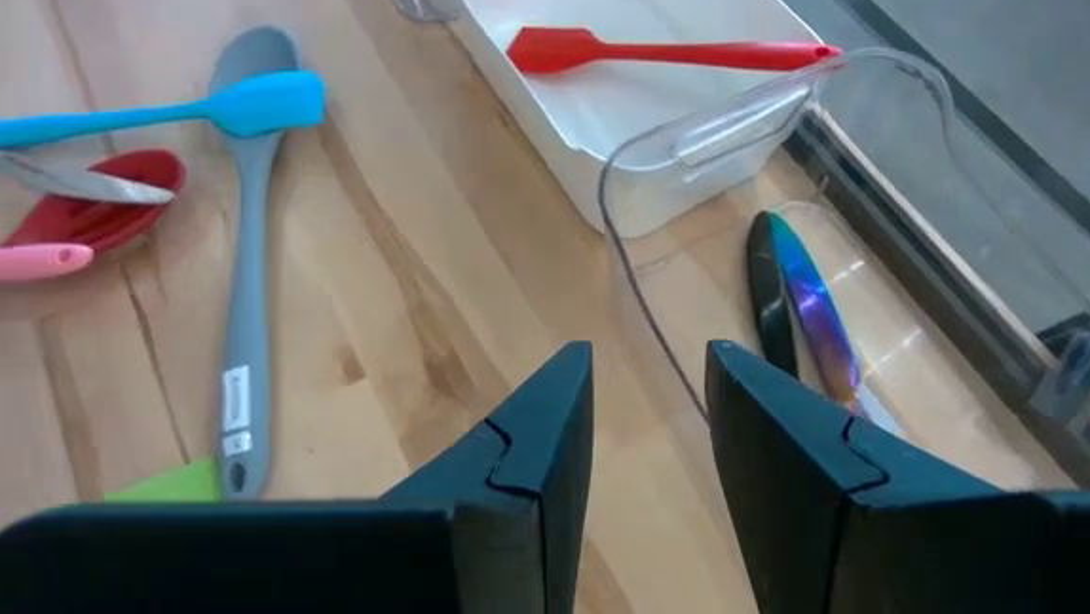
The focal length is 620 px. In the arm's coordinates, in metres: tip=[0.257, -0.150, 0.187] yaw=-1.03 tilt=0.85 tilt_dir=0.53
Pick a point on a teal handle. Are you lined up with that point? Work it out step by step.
Teal handle: at (46, 128)
Going straight down, the gripper lands at: (620, 511)
Error right in the image ~ -0.321 m
Error up in the image ~ 0.196 m
Image right, in the arm's axes = (cos(yaw), sin(yaw)) = (cos(-1.03), sin(-1.03)) = (0.515, -0.857)
Image up, in the arm's axes = (-sin(yaw), cos(yaw)) = (0.857, 0.515)
Move = error right * image right + error up * image up = -0.321 * (0.515, -0.857) + 0.196 * (0.857, 0.515) = (0.003, 0.376) m
New position = tip + move = (0.257, -0.150) + (0.003, 0.376) = (0.260, 0.226) m
Distance to move = sqrt(0.003**2 + 0.376**2) = 0.376 m
Lined up (within 0.02 m)? 0.376 >= 0.02, so no
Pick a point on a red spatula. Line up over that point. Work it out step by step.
Red spatula: at (549, 50)
Going straight down, the gripper lands at: (620, 511)
Error right in the image ~ -0.041 m
Error up in the image ~ 0.256 m
Image right, in the arm's axes = (cos(yaw), sin(yaw)) = (cos(-1.03), sin(-1.03)) = (0.515, -0.857)
Image up, in the arm's axes = (-sin(yaw), cos(yaw)) = (0.857, 0.515)
Move = error right * image right + error up * image up = -0.041 * (0.515, -0.857) + 0.256 * (0.857, 0.515) = (0.198, 0.167) m
New position = tip + move = (0.257, -0.150) + (0.198, 0.167) = (0.455, 0.017) m
Distance to move = sqrt(0.198**2 + 0.167**2) = 0.259 m
Lined up already (within 0.02 m)? 0.259 >= 0.02, so no
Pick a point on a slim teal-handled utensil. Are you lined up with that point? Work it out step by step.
Slim teal-handled utensil: at (266, 103)
Going straight down, the gripper lands at: (620, 511)
Error right in the image ~ -0.194 m
Error up in the image ~ 0.204 m
Image right, in the arm's axes = (cos(yaw), sin(yaw)) = (cos(-1.03), sin(-1.03)) = (0.515, -0.857)
Image up, in the arm's axes = (-sin(yaw), cos(yaw)) = (0.857, 0.515)
Move = error right * image right + error up * image up = -0.194 * (0.515, -0.857) + 0.204 * (0.857, 0.515) = (0.075, 0.271) m
New position = tip + move = (0.257, -0.150) + (0.075, 0.271) = (0.332, 0.121) m
Distance to move = sqrt(0.075**2 + 0.271**2) = 0.281 m
Lined up (within 0.02 m)? 0.281 >= 0.02, so no
